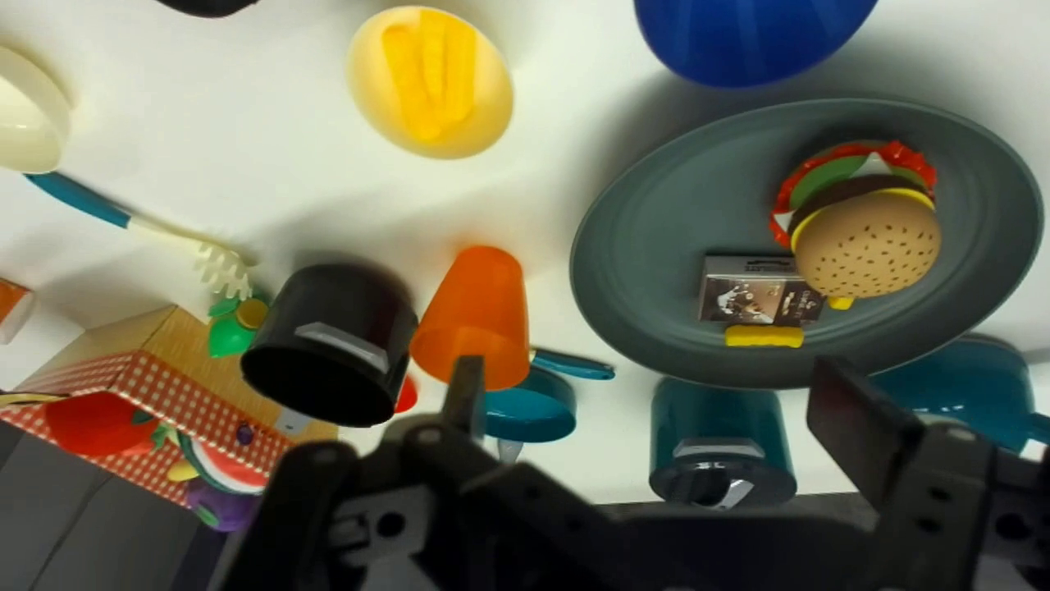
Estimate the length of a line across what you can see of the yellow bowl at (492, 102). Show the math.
Real size ≈ 8.2 cm
Edges: (348, 82), (511, 82)
Apparent size = 511 − 348 = 163 px
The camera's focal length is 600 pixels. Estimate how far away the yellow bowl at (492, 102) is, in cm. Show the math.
Distance = focal length × real size / apparent size = 600 × 8.2 / 163 = 30.2 cm
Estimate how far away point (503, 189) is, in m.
0.39
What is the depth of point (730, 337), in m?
0.43
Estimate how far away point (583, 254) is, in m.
0.39
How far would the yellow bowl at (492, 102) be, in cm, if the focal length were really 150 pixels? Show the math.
Distance = focal length × real size / apparent size = 150 × 8.2 / 163 = 7.5 cm
